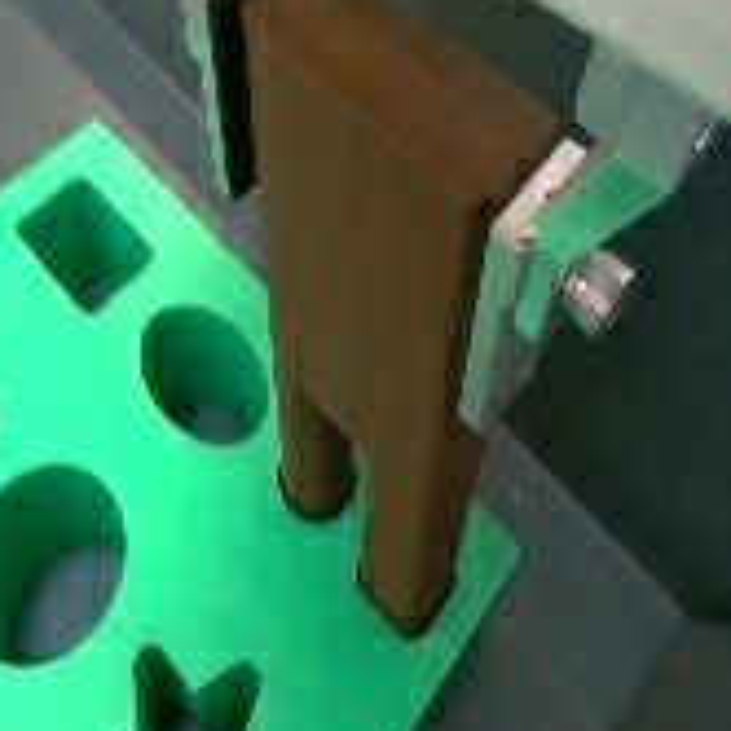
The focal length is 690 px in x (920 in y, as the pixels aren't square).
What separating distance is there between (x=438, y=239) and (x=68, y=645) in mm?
199

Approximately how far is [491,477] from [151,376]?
143mm

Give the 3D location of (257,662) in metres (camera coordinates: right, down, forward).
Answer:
(-0.032, 0.067, 0.202)

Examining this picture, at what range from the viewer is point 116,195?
282 millimetres

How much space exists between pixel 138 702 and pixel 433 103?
0.510 ft

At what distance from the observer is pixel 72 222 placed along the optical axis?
0.294m

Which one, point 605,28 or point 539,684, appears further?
point 539,684

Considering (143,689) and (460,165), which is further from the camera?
(143,689)

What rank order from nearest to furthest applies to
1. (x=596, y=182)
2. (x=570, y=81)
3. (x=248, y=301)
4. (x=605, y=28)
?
(x=605, y=28) → (x=596, y=182) → (x=570, y=81) → (x=248, y=301)

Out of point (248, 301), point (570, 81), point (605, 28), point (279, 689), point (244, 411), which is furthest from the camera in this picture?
point (244, 411)

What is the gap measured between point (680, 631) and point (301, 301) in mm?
193

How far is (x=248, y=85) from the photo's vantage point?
0.148 meters

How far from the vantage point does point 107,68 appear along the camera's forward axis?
1.295 feet

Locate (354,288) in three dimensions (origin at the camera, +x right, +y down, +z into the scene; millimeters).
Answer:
(-2, -12, 140)

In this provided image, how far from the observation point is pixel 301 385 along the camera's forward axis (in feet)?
0.581

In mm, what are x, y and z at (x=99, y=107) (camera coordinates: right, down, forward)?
(-149, -108, 380)

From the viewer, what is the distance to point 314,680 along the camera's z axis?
201mm

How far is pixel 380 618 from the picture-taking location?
211 millimetres

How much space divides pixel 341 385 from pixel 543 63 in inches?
5.16

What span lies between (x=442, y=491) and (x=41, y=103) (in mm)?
322

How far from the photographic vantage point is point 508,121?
115mm

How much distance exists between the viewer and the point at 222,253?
0.273 metres

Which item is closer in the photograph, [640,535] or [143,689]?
[143,689]
